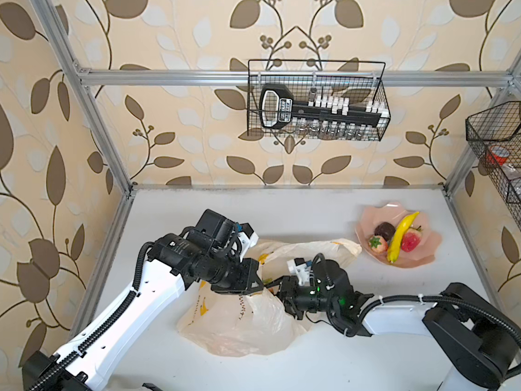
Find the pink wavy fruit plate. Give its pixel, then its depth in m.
(368, 218), 1.094 m
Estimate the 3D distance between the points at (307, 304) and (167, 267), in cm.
37.5
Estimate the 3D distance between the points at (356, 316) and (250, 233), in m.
0.270
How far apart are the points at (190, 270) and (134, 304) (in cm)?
9.7
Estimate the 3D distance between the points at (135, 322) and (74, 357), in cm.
7.8
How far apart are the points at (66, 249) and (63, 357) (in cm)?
59.6
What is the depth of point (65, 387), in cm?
39.0
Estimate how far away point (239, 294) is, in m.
0.641
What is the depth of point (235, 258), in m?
0.643
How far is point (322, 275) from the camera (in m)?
0.703
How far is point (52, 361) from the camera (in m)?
0.413
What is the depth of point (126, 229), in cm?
112.4
